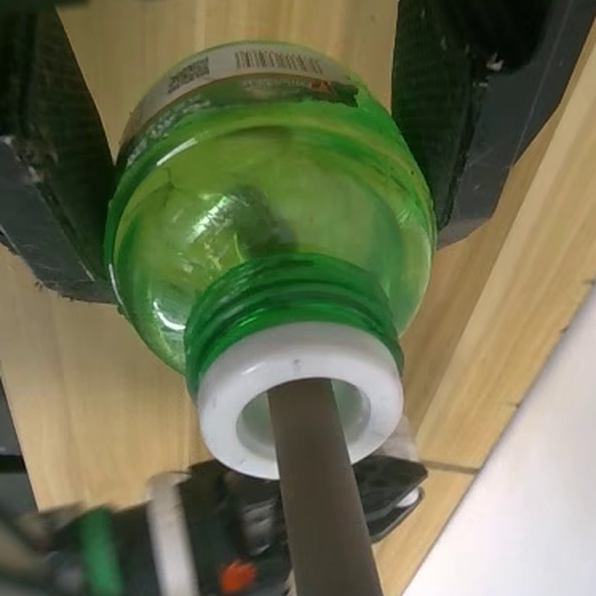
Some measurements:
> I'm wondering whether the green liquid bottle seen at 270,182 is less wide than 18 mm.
no
